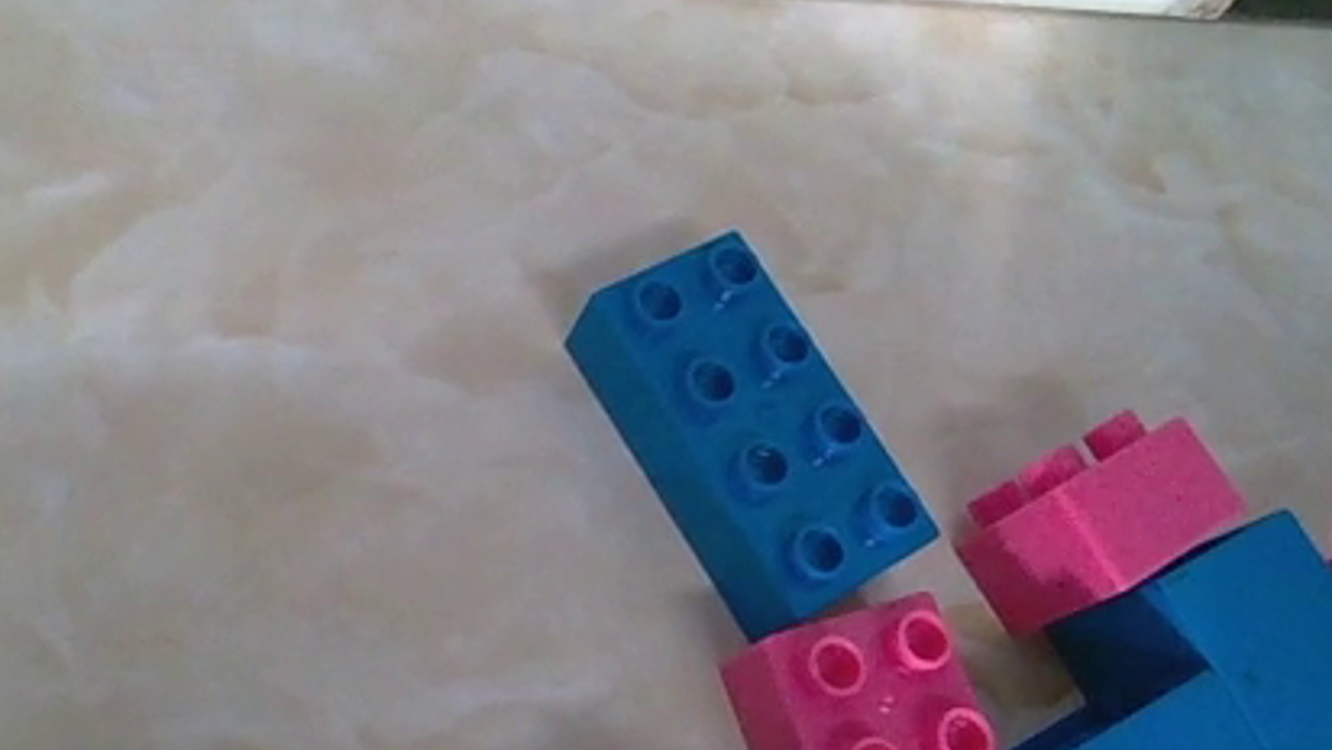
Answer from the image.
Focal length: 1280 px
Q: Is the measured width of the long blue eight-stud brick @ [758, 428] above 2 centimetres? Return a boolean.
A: True
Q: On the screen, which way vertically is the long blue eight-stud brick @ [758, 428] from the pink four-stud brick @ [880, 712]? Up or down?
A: up
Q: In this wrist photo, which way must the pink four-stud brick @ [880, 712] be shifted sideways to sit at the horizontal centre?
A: left
